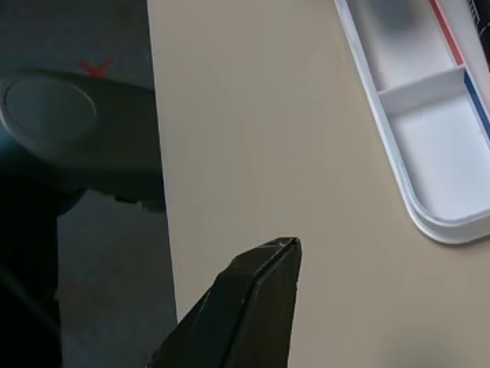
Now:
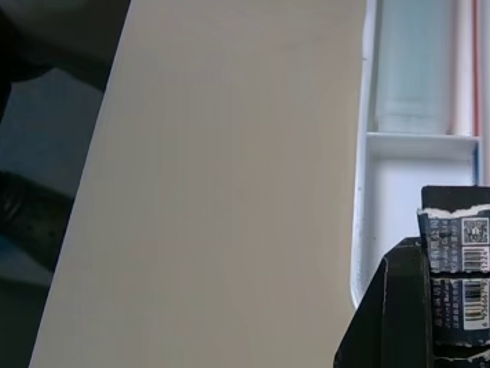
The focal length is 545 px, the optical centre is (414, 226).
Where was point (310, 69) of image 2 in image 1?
[313, 71]
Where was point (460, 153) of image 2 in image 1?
[454, 86]
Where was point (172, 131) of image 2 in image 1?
[225, 155]
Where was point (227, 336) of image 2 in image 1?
[330, 286]
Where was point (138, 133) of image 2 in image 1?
[199, 166]
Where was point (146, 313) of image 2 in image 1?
hidden
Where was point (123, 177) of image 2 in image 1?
[200, 202]
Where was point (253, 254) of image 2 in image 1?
[325, 219]
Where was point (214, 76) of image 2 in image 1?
[241, 104]
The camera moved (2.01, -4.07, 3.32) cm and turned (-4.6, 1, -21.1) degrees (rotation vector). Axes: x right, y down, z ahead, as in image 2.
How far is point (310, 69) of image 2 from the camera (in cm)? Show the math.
Match in image 1: (313, 71)
Lens distortion: small
Without the rotation = (313, 71) rotated by (4.6, -1, 21.1) degrees = (373, -6)
Disparity in y = -6 - 69 = -75 px
Pixels from centre = -6 - 226 = -232 px
Depth = (focal length * move down - pixels from centre * move ahead) / disparity = (545 * (-4.07) - (-232) * 3.32) / (-75) = (-2218.15 - (-770.24)) / (-75) = -1447.91 / (-75) = 19.3 cm
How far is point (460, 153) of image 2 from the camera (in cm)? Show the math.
Match in image 1: (454, 86)
Lens distortion: small
Without the rotation = (454, 86) rotated by (4.6, -1, 21.1) degrees = (502, 62)
Disparity in y = 62 - 153 = -91 px
Pixels from centre = 62 - 226 = -164 px
Depth = (focal length * move down - pixels from centre * move ahead) / disparity = (545 * (-4.07) - (-164) * 3.32) / (-91) = (-2218.15 - (-544.48)) / (-91) = -1673.67 / (-91) = 18.4 cm
